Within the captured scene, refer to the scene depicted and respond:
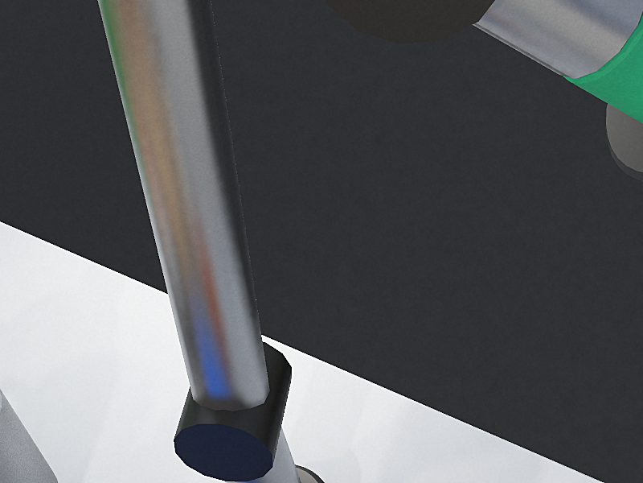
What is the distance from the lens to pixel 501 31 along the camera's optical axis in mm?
297

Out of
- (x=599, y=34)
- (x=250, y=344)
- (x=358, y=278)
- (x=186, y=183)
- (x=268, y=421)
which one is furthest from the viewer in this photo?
(x=358, y=278)

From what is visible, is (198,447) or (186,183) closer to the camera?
(186,183)

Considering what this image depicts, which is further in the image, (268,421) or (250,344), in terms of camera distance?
(268,421)

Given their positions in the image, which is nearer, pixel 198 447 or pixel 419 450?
pixel 198 447

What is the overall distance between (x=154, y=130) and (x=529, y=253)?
4.790ft

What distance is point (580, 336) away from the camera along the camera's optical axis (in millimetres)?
1629

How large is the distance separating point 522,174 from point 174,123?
161.3 centimetres

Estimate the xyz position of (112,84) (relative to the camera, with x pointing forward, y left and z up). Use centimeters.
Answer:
(243.3, 50.2, 37.5)

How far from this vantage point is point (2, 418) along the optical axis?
622 millimetres

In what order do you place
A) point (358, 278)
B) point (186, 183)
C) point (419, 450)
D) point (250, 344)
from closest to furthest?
point (186, 183)
point (250, 344)
point (419, 450)
point (358, 278)

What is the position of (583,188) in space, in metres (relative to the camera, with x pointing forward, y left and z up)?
(1.874, -0.485, 0.097)

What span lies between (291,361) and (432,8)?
1.616ft

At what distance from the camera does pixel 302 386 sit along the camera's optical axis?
721 mm

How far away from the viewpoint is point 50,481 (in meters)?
0.678

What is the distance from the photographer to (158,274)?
1.917 meters

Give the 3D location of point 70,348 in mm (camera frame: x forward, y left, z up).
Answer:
(790, 196, -84)

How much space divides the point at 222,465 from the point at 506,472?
202 mm

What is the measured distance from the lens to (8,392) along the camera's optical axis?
2.522ft

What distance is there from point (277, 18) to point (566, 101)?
799mm

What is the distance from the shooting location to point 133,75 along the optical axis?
0.372 m

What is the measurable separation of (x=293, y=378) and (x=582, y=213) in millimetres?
1214

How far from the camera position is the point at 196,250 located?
432 millimetres
